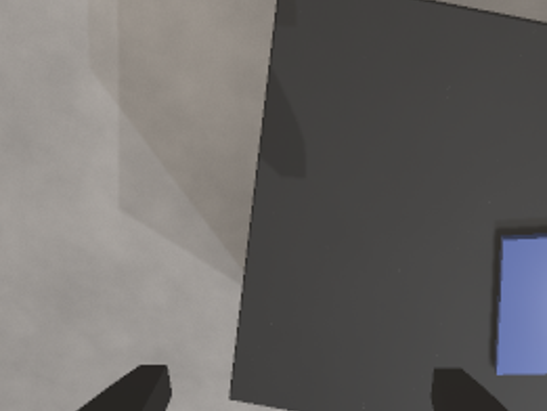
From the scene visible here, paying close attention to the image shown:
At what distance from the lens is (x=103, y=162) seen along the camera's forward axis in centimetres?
25.4

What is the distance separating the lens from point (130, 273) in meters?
0.28

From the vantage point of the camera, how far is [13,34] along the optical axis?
0.24 meters

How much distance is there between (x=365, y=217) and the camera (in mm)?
160

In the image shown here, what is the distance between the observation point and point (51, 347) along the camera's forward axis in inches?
12.24

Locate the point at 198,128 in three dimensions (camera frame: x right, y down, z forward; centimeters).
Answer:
(-3.3, -3.7, 23.8)

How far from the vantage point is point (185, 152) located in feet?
0.80

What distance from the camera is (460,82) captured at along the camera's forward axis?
0.451 ft

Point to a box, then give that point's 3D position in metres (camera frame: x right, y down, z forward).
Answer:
[539, 149], at (0.083, -0.017, 0.140)

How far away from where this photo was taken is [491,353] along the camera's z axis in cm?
17.2
